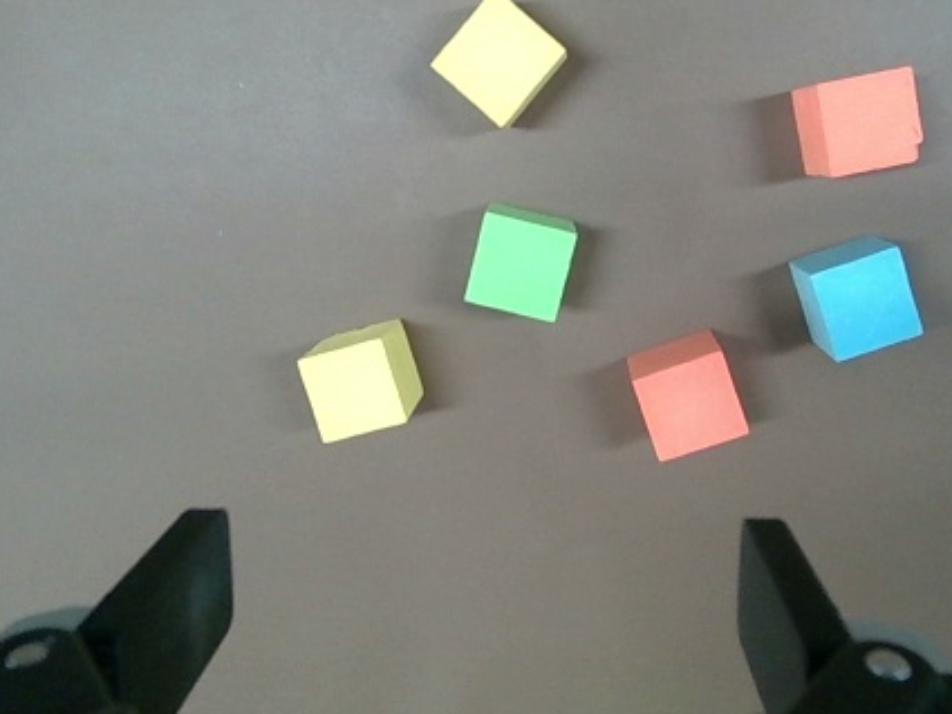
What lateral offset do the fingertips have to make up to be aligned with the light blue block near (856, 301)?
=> Right 21.3 centimeters.
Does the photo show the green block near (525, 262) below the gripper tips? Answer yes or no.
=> No.
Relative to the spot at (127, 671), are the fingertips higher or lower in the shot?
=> Higher.
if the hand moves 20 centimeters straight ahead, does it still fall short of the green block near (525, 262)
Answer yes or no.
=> Yes.
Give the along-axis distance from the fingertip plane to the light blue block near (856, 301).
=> Approximately 39.4 centimeters.
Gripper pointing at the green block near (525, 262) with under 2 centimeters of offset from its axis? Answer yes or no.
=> Yes.
